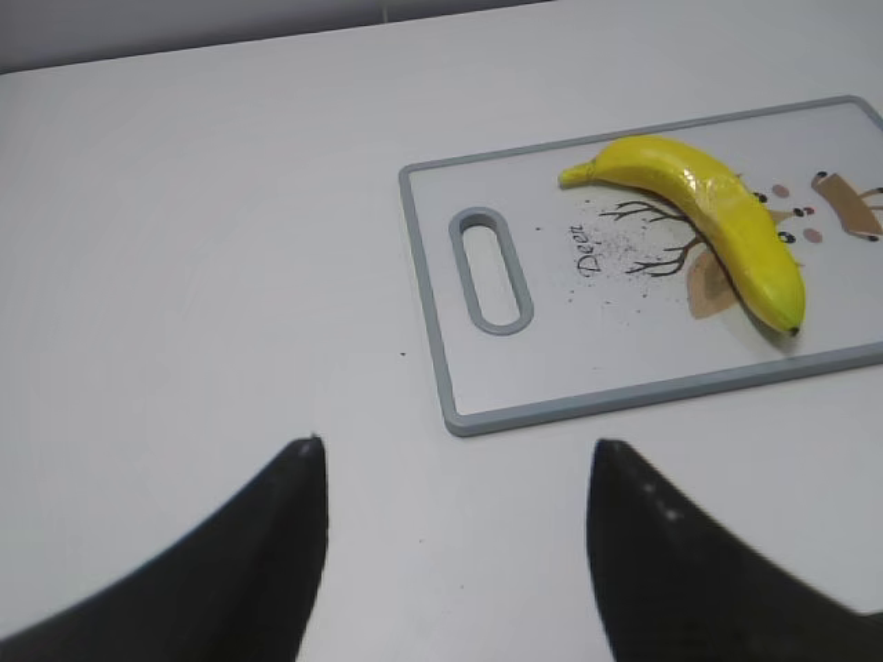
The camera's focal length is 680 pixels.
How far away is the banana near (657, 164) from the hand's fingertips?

38.2 cm

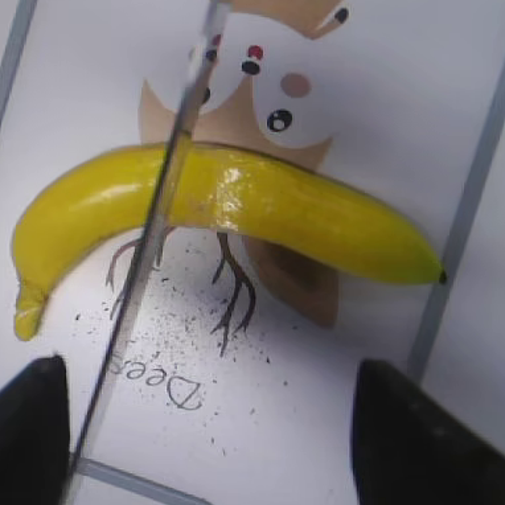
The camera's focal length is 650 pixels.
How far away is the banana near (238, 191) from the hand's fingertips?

15.2 cm

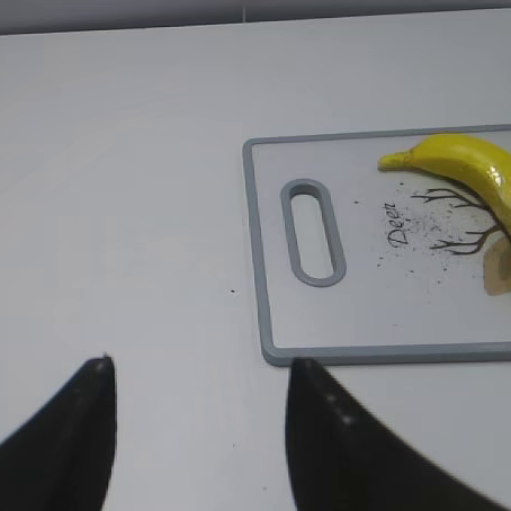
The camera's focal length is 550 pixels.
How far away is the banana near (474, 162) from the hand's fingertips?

39.1 cm

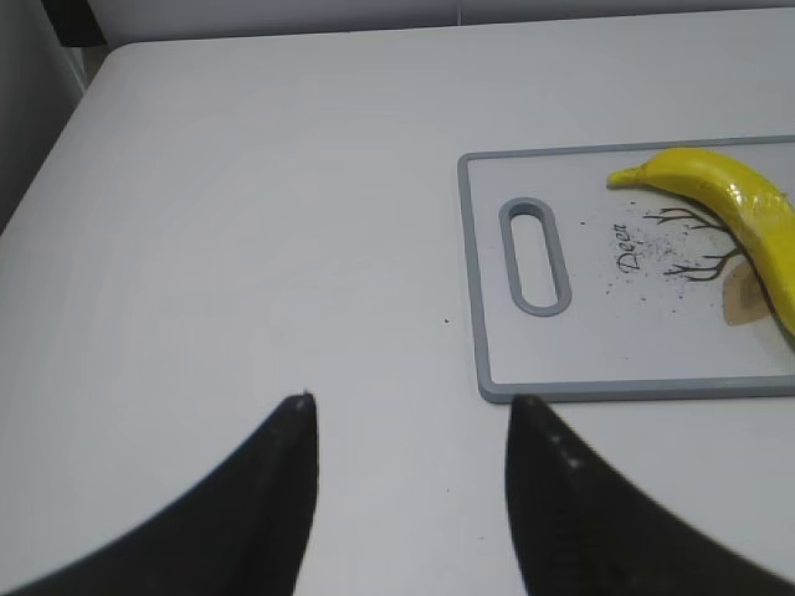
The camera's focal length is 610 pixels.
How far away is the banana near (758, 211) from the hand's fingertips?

37.9 cm

